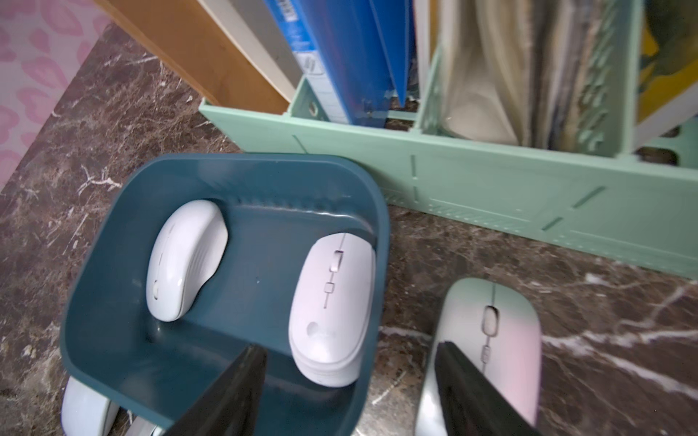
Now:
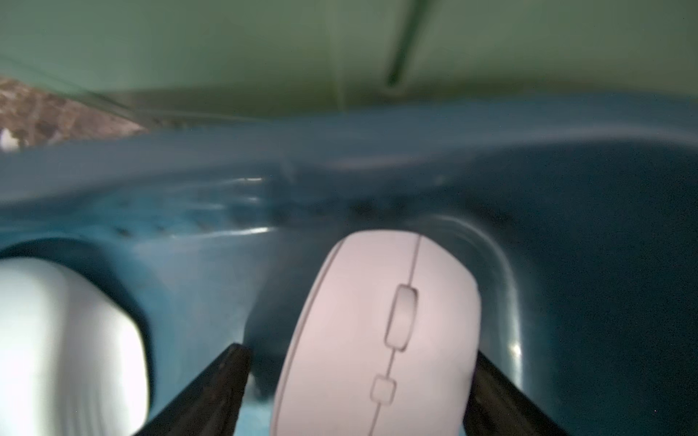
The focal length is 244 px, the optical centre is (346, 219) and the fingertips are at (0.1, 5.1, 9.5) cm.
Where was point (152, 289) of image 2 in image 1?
[239, 225]
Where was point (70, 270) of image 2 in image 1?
[218, 208]
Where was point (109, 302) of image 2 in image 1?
[224, 225]
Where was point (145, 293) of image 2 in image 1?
[235, 226]
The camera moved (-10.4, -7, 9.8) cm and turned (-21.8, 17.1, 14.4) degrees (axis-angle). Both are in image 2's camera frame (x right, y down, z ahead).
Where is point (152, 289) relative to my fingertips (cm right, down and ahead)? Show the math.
Match in image 1: (239, 225)
Lens distortion: small
Corrected for the turn = (239, 225) rotated by (21.8, -17.1, -14.4) degrees = (120, 165)
Disparity in y = 165 - 289 = -124 px
Pixels from centre = 165 - 219 = -54 px
Depth = (focal length × move down - pixels from centre × move ahead) / disparity = (244 × (-7) - (-54) × 9.8) / (-124) = (-1708 - (-529.2)) / (-124) = -1178.8 / (-124) = 9.5 cm
Right of the camera ≈ -7.6 cm
Down from the camera ≈ 2.5 cm
From the fingertips = (right, down, depth) - fingertips = (-7.6, 2.5, 9.5) - (0.1, 5.1, 9.5) = (-7.7, -2.6, 0.0) cm
Between the fingers? no
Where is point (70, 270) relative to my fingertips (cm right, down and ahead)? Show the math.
Match in image 1: (218, 208)
Lens distortion: small
Corrected for the turn = (218, 208) rotated by (21.8, -17.1, -14.4) degrees = (75, 150)
Disparity in y = 150 - 270 = -120 px
Pixels from centre = 150 - 219 = -69 px
Depth = (focal length × move down - pixels from centre × move ahead) / disparity = (244 × (-7) - (-69) × 9.8) / (-120) = (-1708 - (-676.2)) / (-120) = -1031.8 / (-120) = 8.6 cm
Right of the camera = (x - centre x) × depth / focal length = (70 - 346) × 8.6 / 244 = -9.7 cm
Down from the camera = (y - centre y) × depth / focal length = (270 - 219) × 8.6 / 244 = 1.8 cm
From the fingertips = (right, down, depth) - fingertips = (-9.7, 1.8, 8.6) - (0.1, 5.1, 9.5) = (-9.8, -3.3, -0.9) cm
Between the fingers? no
